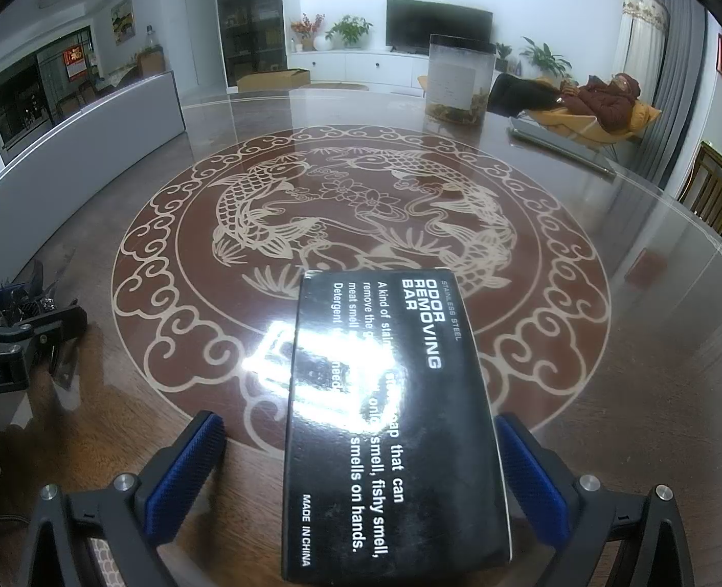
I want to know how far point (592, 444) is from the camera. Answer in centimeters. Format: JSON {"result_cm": 10.2}
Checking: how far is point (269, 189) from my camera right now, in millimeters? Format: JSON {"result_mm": 227}
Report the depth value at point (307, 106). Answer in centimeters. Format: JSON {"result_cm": 39.5}
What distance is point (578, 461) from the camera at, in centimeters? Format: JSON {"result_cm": 9.7}
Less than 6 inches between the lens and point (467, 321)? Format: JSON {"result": true}
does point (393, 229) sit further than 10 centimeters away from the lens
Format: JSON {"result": true}
